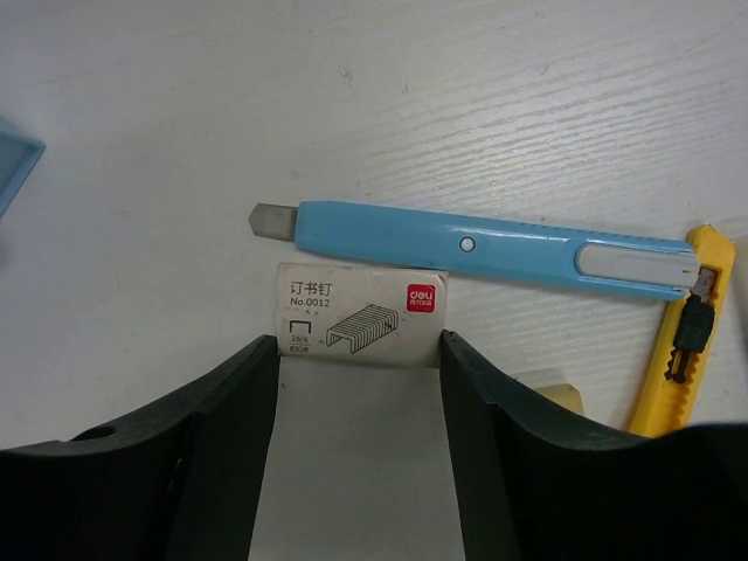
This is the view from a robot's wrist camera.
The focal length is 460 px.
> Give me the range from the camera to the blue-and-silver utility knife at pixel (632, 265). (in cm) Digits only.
13.9
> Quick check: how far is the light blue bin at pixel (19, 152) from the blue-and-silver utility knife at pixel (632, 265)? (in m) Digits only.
0.214
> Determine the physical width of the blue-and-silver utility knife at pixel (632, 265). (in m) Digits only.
0.018
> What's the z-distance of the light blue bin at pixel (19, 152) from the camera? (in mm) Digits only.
167
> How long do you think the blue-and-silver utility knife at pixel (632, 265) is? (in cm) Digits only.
14.5
